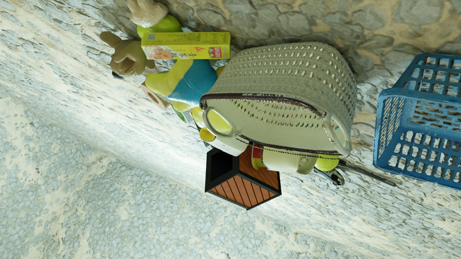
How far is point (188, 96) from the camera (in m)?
0.62
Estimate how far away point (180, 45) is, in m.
0.55
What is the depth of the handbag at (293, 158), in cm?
77.4
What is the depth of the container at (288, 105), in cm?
54.1
